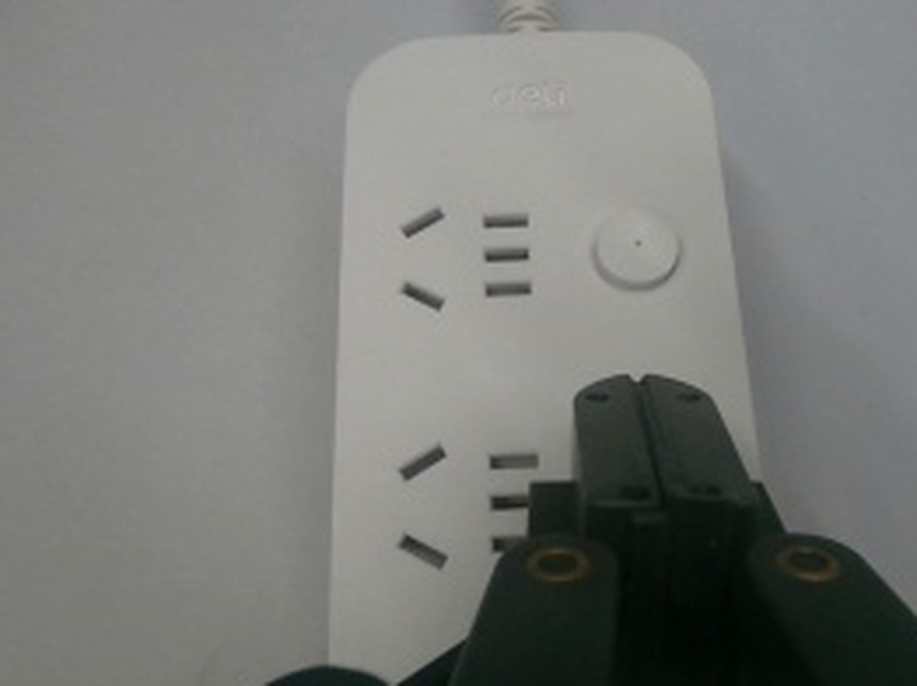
Tell me if the round button at column 635, row 243 is wider than 1 in. (yes/no)
No.
From where this photo was taken, how far away is the round button at column 635, row 243?
I'd say 5 in.
From this vantage point, how far off is the power strip?
It's about 5 in away.
